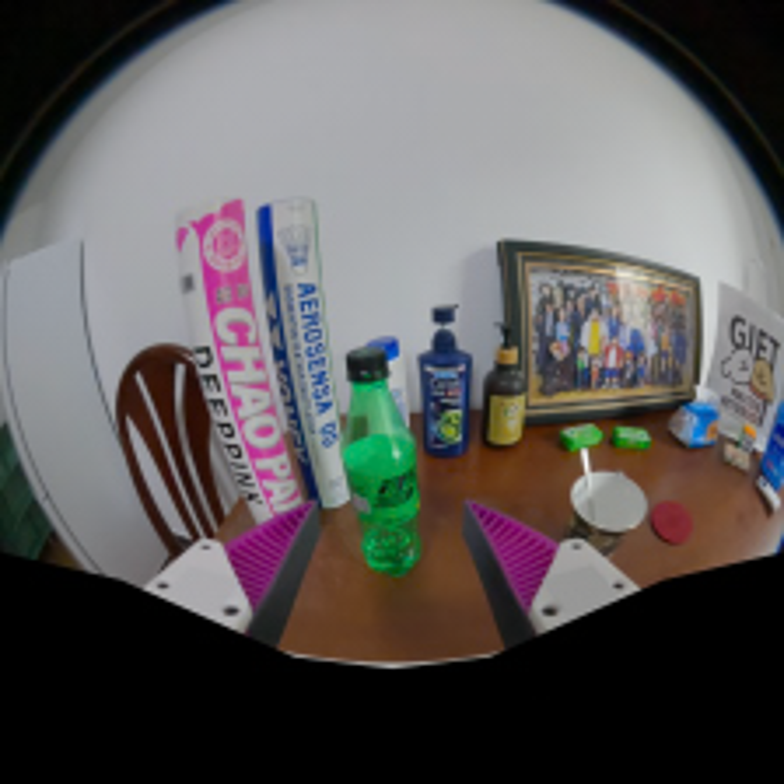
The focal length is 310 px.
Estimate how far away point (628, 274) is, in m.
0.467
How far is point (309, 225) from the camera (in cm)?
27.9
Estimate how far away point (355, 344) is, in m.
0.613
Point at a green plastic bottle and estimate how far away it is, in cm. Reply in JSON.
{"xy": [379, 453], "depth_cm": 23.1}
